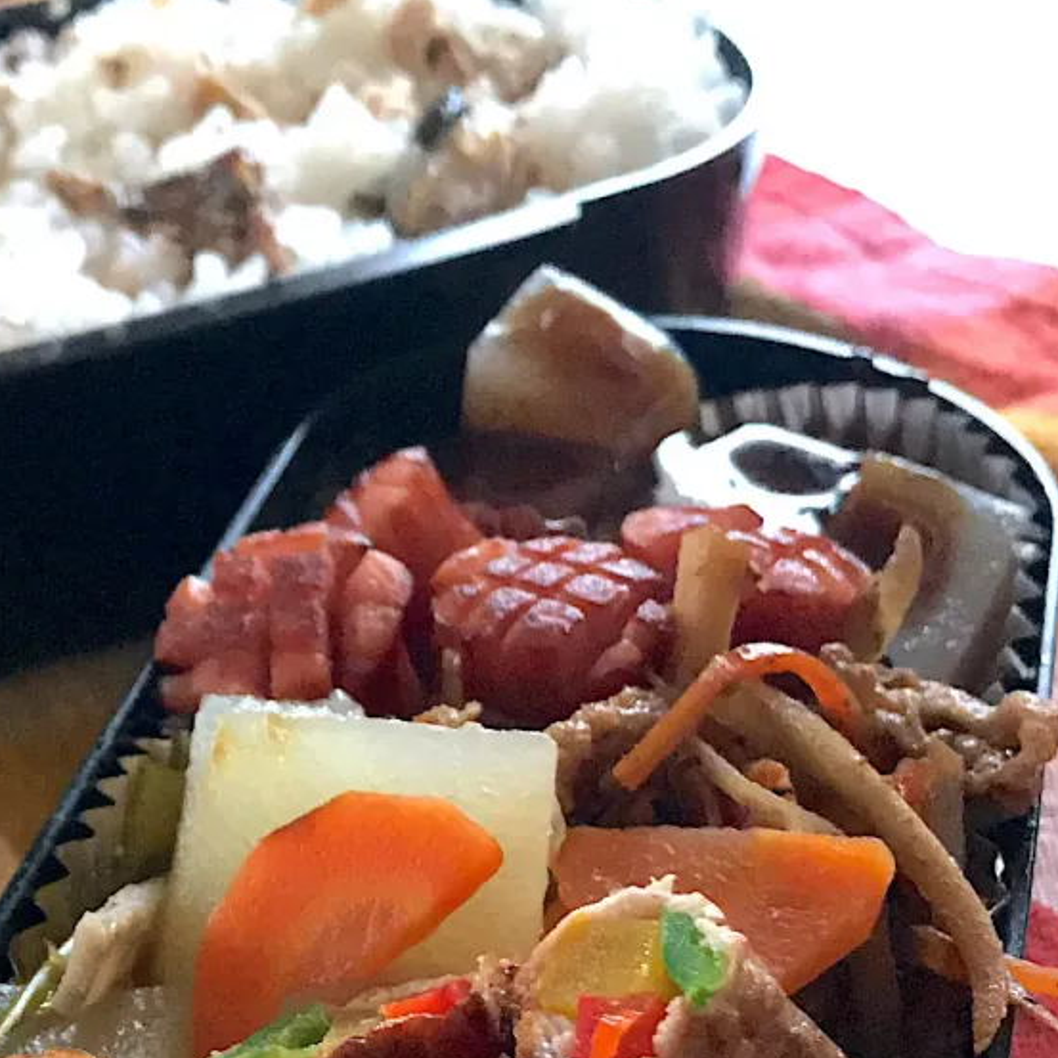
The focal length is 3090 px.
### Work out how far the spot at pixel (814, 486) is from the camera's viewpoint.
Approximately 416 mm

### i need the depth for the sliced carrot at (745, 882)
Approximately 313 mm

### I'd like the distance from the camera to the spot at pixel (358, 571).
Approximately 381 mm

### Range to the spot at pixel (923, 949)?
Approximately 321 mm

